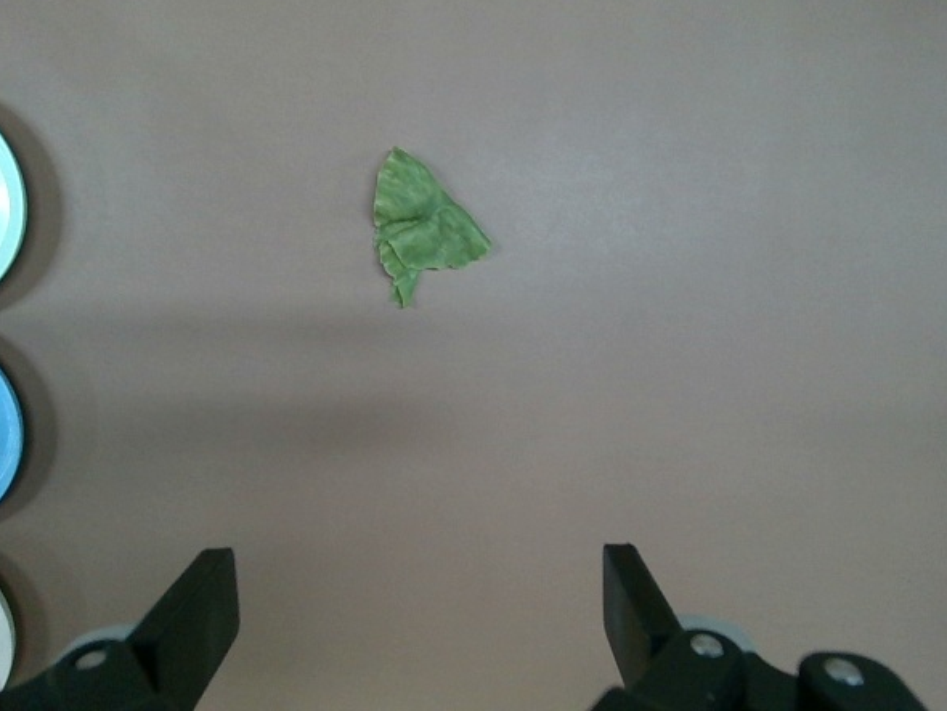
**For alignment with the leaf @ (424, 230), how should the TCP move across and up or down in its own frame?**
left by 1.8cm and up by 10.0cm

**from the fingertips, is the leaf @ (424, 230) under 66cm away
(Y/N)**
Y

